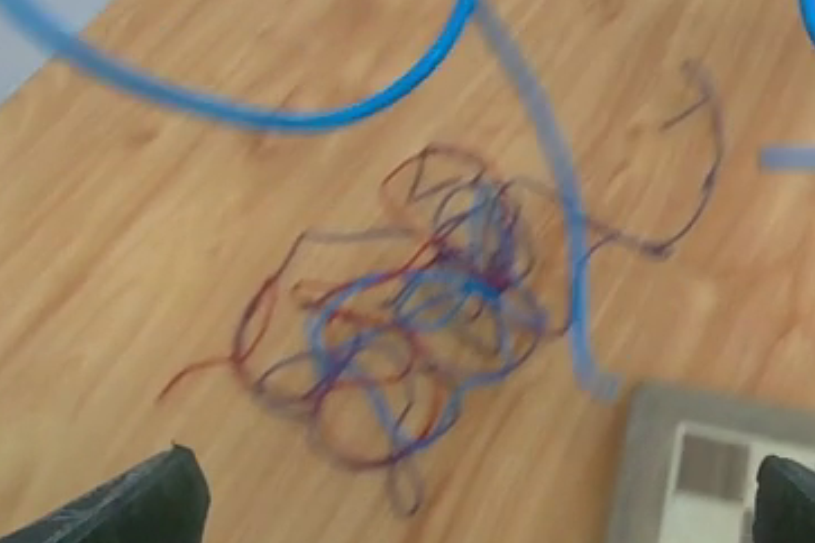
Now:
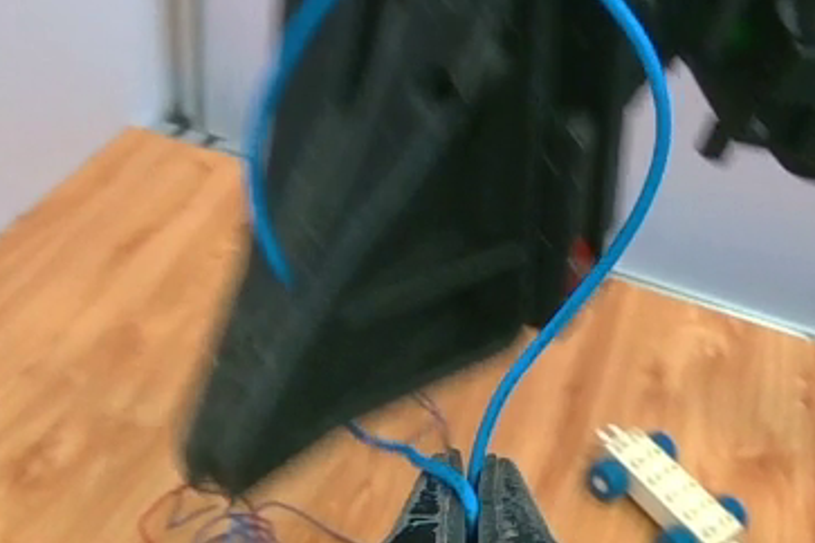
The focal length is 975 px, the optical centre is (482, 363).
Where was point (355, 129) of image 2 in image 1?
moved
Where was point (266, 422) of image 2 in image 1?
moved
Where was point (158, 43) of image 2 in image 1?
out of view
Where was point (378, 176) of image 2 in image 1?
out of view
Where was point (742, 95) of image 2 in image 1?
moved
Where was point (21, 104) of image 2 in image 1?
out of view
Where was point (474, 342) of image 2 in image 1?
moved
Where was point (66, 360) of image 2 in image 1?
[301, 25]
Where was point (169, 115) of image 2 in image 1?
out of view
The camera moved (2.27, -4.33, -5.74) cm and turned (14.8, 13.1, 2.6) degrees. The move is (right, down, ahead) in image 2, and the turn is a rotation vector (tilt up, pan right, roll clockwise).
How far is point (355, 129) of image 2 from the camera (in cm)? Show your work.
In image 1: it moved, so can't triangulate
Depth ≈ 17.9 cm
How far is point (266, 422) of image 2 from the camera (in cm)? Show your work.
In image 1: it moved, so can't triangulate
Depth ≈ 17.1 cm
